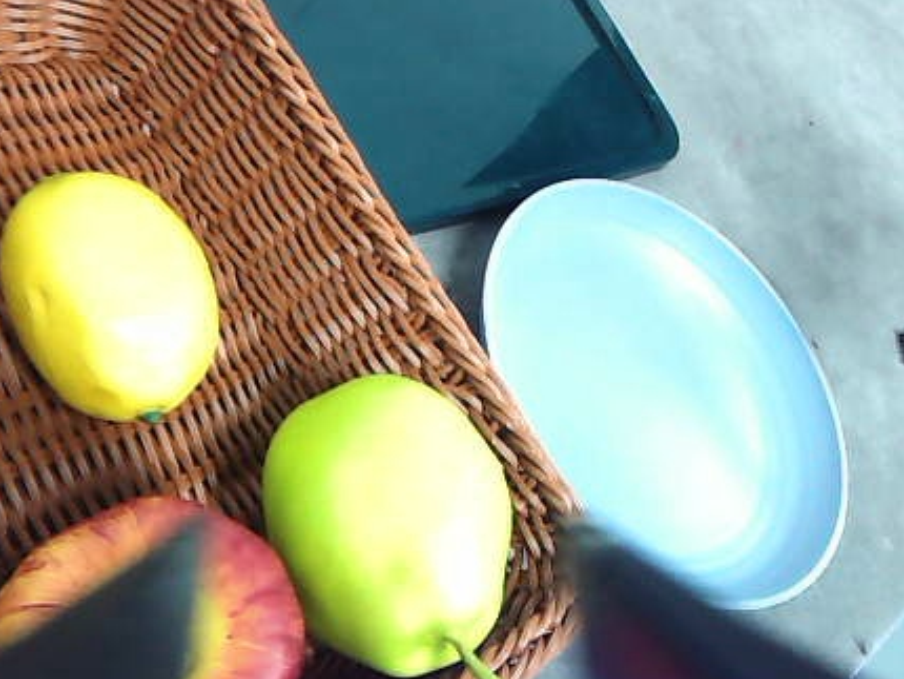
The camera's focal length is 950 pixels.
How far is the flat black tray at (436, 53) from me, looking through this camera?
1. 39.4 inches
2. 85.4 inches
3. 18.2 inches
3
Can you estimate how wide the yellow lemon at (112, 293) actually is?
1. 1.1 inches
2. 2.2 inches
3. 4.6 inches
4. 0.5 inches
2
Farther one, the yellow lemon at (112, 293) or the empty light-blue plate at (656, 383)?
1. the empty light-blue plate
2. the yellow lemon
1
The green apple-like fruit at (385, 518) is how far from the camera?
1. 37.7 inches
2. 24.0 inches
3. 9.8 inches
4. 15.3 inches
3
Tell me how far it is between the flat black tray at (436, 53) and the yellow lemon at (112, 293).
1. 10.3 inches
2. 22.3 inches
1
